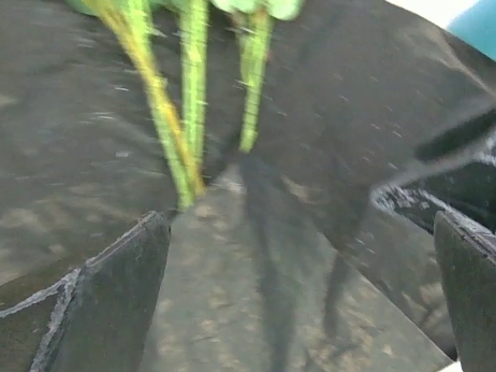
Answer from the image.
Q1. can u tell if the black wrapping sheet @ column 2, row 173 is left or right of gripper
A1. That's left.

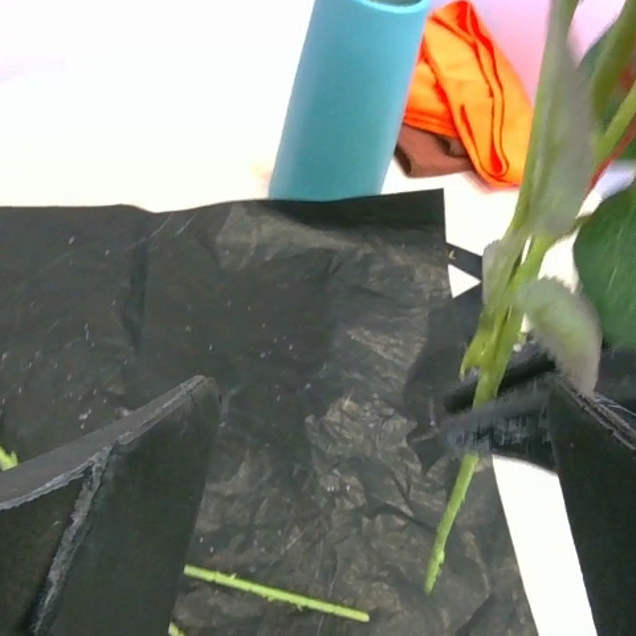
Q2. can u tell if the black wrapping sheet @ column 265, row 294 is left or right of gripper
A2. That's left.

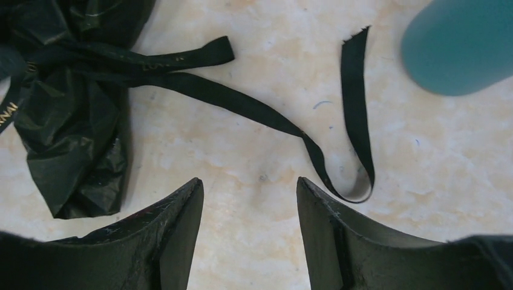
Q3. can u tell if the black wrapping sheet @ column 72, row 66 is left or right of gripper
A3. That's left.

